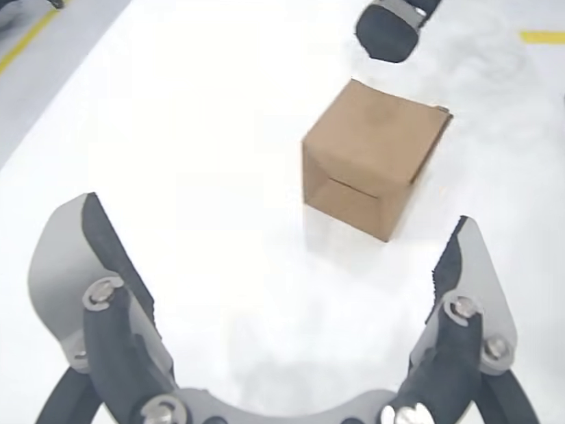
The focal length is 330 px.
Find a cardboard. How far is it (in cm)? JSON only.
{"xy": [370, 145], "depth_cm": 22.6}
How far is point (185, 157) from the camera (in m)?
0.34
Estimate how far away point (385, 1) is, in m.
0.28
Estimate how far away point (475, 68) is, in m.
0.39
